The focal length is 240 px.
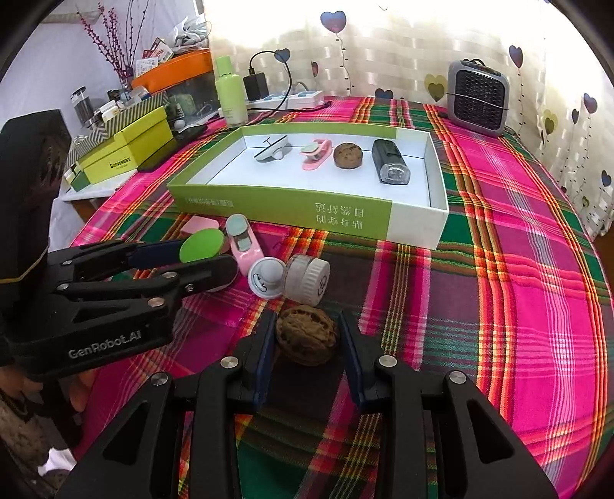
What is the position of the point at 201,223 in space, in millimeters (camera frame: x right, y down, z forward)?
(-80, -26, 169)

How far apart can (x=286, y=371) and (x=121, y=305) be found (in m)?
0.086

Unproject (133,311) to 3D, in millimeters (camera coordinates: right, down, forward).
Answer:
(-64, 20, 70)

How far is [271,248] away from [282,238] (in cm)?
1.2

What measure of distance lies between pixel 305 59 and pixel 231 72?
25.0cm

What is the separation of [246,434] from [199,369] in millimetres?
47

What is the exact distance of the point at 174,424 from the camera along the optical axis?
53 millimetres

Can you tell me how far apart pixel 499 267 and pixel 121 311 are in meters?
0.219

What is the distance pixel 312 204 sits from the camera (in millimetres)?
156

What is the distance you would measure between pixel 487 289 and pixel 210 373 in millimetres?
163

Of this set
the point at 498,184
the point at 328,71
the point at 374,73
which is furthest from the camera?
the point at 328,71

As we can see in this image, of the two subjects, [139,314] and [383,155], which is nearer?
[139,314]

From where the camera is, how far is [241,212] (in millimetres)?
188

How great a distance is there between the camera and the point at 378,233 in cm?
15.6

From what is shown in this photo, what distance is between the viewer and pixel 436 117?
34.1 cm

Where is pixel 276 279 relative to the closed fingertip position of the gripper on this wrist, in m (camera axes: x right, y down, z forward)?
(-0.018, -0.024, 0.004)

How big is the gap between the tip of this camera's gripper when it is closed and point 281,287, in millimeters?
25

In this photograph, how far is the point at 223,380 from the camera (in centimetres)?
6.8

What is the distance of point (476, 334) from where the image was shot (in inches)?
4.18

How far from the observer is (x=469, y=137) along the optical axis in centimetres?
27.9

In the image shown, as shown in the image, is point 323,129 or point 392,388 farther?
point 323,129

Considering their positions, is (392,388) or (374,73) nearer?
(392,388)

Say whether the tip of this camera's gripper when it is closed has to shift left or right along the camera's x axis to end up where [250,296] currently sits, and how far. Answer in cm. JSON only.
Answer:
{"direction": "left", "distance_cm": 3.6}

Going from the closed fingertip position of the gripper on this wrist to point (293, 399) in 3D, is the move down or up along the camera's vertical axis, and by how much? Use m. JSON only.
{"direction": "down", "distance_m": 0.034}

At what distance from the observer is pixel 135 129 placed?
345mm

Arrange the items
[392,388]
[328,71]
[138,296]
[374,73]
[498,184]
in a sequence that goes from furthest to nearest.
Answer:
[328,71], [374,73], [498,184], [138,296], [392,388]

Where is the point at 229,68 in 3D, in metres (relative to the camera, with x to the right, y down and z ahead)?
(-0.139, -0.346, 0.313)
